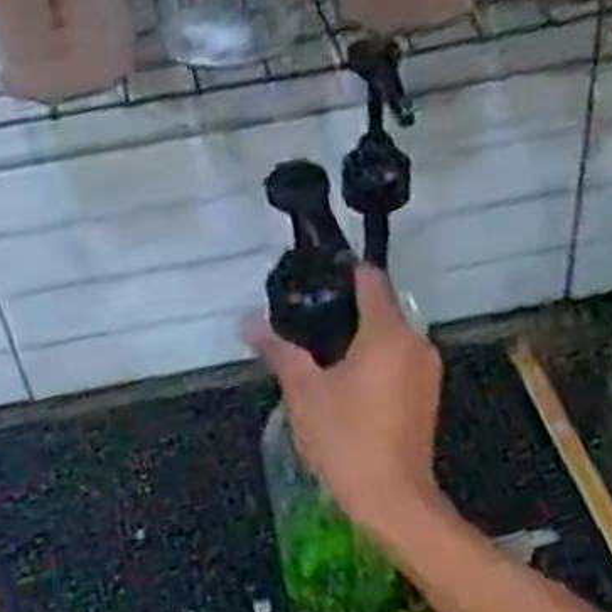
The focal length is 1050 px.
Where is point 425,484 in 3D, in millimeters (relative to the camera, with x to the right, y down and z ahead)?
(56, 84, 501)

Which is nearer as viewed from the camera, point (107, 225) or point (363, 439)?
point (363, 439)

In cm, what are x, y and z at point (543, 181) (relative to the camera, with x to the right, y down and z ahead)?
(20.3, -10.7, 91.2)

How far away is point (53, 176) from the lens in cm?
80.5

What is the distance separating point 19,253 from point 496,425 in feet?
1.407

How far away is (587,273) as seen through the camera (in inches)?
38.19

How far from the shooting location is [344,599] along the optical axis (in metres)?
0.712

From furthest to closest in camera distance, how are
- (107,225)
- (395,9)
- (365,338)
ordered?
(107,225) → (395,9) → (365,338)

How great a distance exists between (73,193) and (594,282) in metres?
0.476

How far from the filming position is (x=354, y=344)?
528 mm

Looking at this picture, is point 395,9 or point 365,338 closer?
point 365,338

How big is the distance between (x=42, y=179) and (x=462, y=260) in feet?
1.290

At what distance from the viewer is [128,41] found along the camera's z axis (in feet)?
2.079

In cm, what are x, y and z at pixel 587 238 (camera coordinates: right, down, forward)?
(24.9, -6.0, 94.6)

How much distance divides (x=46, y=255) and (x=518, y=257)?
0.423m

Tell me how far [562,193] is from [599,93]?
0.344 ft

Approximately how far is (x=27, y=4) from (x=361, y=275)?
0.810 feet

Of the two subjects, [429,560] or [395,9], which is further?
[395,9]

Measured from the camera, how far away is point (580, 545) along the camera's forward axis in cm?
81.7

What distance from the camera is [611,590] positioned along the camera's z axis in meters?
0.786

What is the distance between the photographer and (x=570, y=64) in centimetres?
82.7

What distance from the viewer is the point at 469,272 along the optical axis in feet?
3.227

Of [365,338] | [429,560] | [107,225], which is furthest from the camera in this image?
[107,225]
